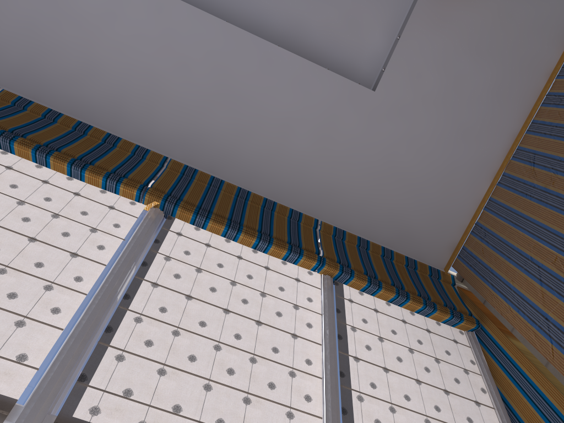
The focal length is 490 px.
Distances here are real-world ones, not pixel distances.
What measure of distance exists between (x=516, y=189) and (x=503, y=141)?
57 centimetres

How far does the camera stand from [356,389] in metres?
3.20

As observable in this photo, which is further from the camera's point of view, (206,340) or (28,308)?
(206,340)

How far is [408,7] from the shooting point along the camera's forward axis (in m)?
4.56

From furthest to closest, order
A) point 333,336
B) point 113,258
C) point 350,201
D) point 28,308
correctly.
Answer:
point 113,258, point 350,201, point 333,336, point 28,308

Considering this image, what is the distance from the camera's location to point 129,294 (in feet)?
9.98

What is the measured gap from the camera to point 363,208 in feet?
15.9

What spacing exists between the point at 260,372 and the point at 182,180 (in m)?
2.04

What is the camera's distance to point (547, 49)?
4529 mm

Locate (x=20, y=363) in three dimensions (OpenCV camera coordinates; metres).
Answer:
(-1.32, 0.71, 2.37)

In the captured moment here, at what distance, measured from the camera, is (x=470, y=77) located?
455 cm

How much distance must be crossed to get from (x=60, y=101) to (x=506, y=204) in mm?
4158

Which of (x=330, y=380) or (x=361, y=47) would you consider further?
(x=361, y=47)

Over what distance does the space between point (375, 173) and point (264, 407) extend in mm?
2662

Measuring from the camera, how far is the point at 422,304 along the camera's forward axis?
13.7 ft

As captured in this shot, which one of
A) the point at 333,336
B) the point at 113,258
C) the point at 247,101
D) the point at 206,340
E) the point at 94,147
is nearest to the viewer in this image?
the point at 206,340

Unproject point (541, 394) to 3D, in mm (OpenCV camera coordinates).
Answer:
(1736, 1239, 3403)

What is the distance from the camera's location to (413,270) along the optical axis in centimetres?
486

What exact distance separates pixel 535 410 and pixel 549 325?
0.60 m

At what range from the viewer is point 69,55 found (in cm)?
430

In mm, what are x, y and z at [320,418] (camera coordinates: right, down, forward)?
(167, 1185, 2872)

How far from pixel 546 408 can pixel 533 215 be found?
5.02 feet

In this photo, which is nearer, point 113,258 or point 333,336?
point 333,336
